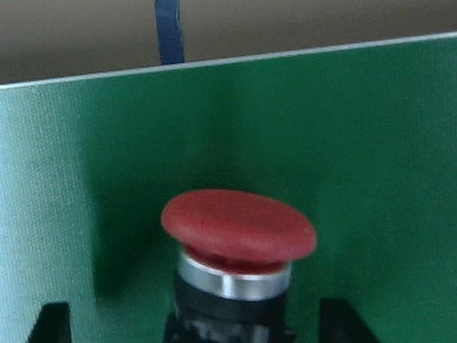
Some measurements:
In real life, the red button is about 4.0 cm long.
